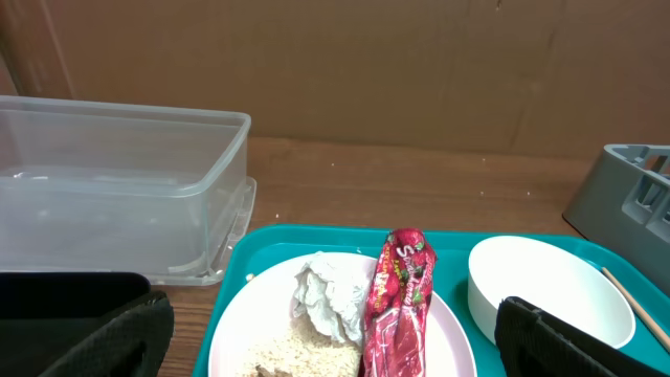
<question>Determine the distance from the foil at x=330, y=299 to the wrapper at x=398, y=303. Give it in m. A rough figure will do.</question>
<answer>0.05 m</answer>
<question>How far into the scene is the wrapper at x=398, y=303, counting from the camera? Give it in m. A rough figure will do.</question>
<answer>0.25 m</answer>
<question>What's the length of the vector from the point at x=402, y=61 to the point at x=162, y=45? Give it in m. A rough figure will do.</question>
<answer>0.39 m</answer>
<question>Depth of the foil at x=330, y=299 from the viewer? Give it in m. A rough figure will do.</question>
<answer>0.26 m</answer>
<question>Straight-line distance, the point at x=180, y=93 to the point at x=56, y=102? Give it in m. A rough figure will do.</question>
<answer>0.20 m</answer>
